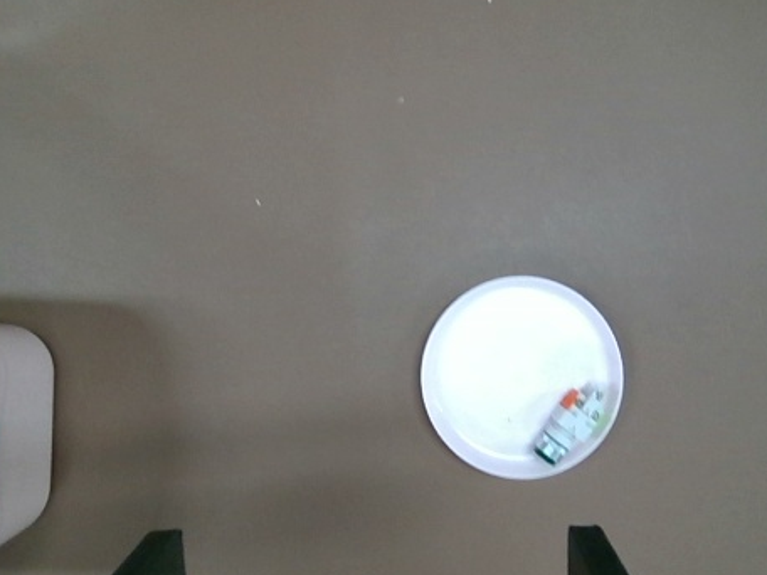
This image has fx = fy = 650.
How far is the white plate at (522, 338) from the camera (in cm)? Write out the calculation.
Physical size ≈ 18.6 cm
Opposite edges: (522, 276), (522, 478)
Apparent size = 478 - 276 = 202 px
Depth = focal length × physical size / apparent size = 650 × 18.6 / 202 = 59.9 cm
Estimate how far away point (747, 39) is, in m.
0.613
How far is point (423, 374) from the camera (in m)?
0.602
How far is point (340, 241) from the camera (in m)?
0.621
